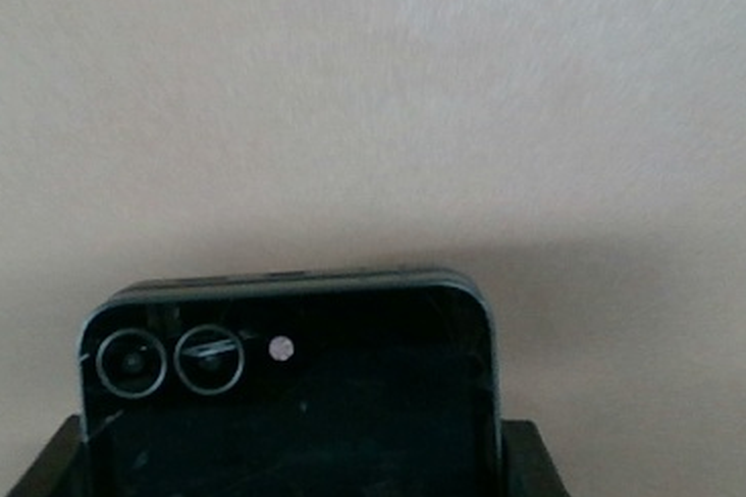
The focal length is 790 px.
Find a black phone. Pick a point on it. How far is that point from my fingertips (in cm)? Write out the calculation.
Where the fingertips would meet: at (301, 448), depth ≈ 16.4 cm
Black phone: at (292, 426), depth ≈ 12.9 cm
Ahead = object depth - fingertip depth = 12.9 - 16.4 = -3.5 cm
Right of the fingertips ≈ 0.1 cm
Down from the fingertips ≈ -1.7 cm
Total distance = sqrt(ahead^2 + right^2 + down^2) = sqrt((-3.5)^2 + 0.1^2 + (-1.7)^2) = 3.9 cm
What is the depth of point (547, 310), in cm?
18.1
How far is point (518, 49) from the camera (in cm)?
18.1
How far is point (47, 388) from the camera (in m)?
0.193
